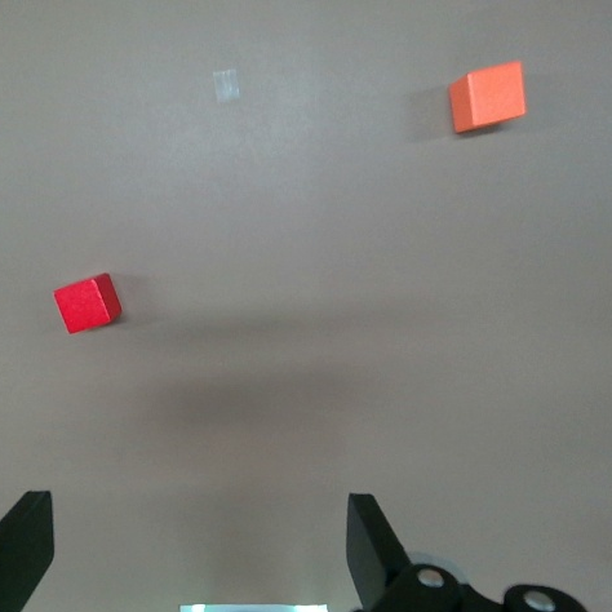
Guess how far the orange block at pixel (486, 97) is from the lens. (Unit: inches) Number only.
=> 18.5
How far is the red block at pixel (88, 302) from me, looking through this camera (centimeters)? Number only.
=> 52.6
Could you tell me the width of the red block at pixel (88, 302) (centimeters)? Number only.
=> 6.2
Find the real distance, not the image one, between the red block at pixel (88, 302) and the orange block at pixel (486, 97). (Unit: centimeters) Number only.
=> 44.0
